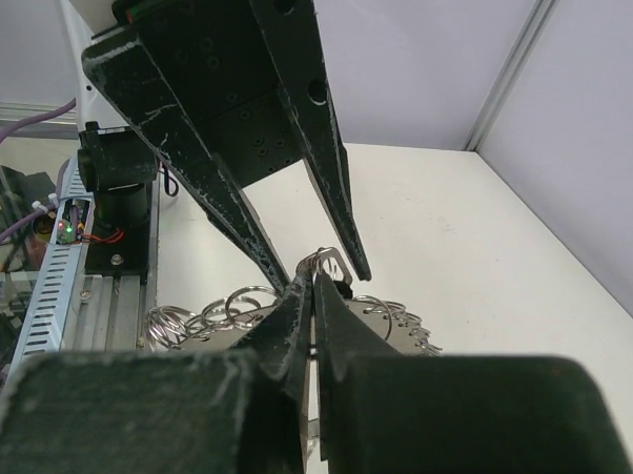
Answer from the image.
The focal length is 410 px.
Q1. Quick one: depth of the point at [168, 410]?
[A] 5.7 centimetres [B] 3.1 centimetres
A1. [B] 3.1 centimetres

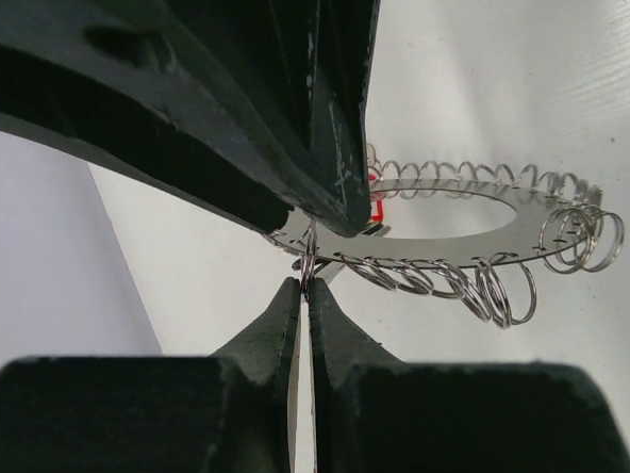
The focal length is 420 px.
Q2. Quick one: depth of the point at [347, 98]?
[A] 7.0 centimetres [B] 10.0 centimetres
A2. [B] 10.0 centimetres

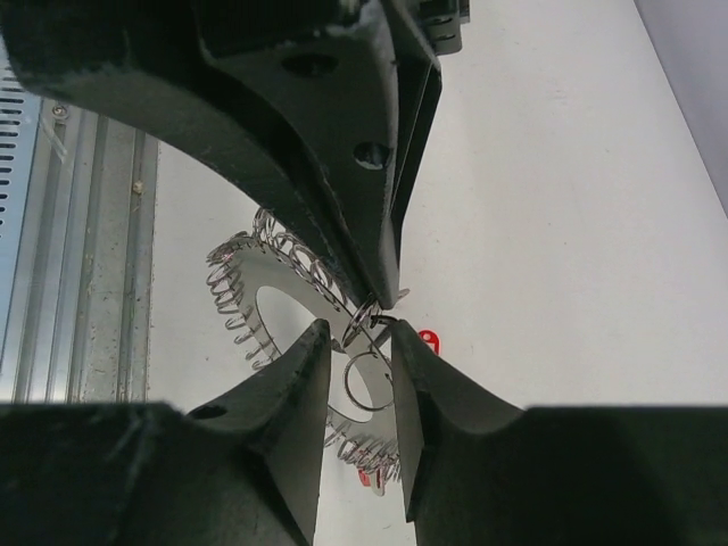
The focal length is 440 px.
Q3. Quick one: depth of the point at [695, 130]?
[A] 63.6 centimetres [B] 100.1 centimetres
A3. [A] 63.6 centimetres

